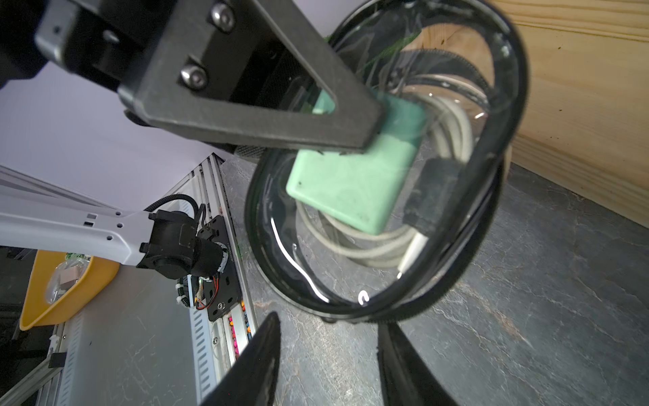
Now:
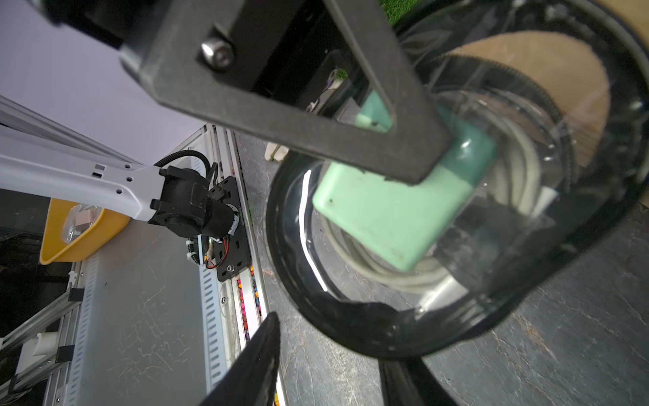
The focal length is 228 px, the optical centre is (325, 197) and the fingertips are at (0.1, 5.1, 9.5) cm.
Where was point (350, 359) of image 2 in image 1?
[344, 381]
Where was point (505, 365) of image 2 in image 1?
[488, 361]
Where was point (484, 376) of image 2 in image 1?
[472, 376]
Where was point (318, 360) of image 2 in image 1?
[314, 388]
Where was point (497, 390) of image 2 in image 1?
[485, 388]
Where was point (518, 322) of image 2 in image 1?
[494, 316]
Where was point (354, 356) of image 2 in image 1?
[348, 376]
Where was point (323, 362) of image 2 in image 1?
[319, 389]
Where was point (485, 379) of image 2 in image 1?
[473, 378]
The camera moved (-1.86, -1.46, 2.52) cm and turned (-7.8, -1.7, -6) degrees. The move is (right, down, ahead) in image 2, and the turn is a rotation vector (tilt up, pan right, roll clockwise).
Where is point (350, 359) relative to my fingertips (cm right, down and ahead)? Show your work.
In image 1: (344, 381)
Lens distortion: small
With the camera's turn undone = (344, 381) rotated by (7.8, 1.7, 6) degrees = (333, 336)
Parallax in y = 336 - 359 = -23 px
Pixels from centre = 336 - 197 = 139 px
Depth = (focal length · move down - pixels from centre · move ahead) / parallax = (228 · (-1.46) - 139 · 2.52) / (-23) = (-332.88 - 350.28) / (-23) = -683.16 / (-23) = 29.7 cm
Right of the camera ≈ 3.2 cm
Down from the camera ≈ 19.7 cm
Offset = (right, down, depth) - fingertips = (3.2, 19.7, 29.7) - (0.1, 5.1, 9.5) = (3.1, 14.6, 20.2) cm
Would the fingertips close on that exact spot? no
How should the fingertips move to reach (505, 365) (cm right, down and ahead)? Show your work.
In image 1: (488, 361)
Lens distortion: small, but non-square pixels can throw off triangulation
Depth by eye ≈ 23.2 cm
Right of the camera ≈ 18.3 cm
Down from the camera ≈ 16.0 cm
Offset = (right, down, depth) - fingertips = (18.3, 16.0, 23.2) - (0.1, 5.1, 9.5) = (18.2, 10.9, 13.7) cm
Would the fingertips close on that exact spot? no
